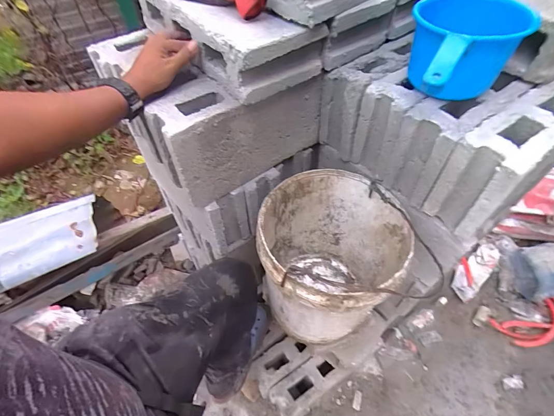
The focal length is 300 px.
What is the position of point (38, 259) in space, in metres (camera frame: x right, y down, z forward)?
(-0.740, 0.160, 0.931)

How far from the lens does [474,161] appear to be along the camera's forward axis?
1.506ft

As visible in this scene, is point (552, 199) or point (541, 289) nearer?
point (541, 289)

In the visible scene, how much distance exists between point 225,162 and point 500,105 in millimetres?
485

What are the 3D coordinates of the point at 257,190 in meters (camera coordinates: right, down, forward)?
(-0.046, -0.041, 0.697)

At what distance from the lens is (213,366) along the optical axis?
766mm

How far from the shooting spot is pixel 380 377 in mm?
1255

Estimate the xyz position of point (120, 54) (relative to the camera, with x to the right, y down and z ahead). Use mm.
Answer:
(-313, -307, 601)

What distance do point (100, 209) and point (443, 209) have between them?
3.793 ft

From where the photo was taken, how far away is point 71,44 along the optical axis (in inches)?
53.66

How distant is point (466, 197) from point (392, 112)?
19.4 centimetres

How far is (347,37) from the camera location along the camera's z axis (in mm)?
553

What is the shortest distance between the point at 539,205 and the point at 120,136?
7.574ft

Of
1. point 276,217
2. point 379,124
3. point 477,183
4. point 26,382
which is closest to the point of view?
point 26,382

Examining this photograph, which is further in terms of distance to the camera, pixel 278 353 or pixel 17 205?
pixel 17 205

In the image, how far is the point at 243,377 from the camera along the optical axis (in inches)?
35.74

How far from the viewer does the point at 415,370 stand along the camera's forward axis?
1271 mm

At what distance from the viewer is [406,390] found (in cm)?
123.0

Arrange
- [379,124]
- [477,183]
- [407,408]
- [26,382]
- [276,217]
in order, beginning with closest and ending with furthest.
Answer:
[26,382], [477,183], [379,124], [276,217], [407,408]

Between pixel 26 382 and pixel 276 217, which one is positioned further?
pixel 276 217

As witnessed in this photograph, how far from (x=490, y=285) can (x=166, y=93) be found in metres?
1.650

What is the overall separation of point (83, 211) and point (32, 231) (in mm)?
169

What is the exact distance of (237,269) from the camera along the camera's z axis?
2.130ft
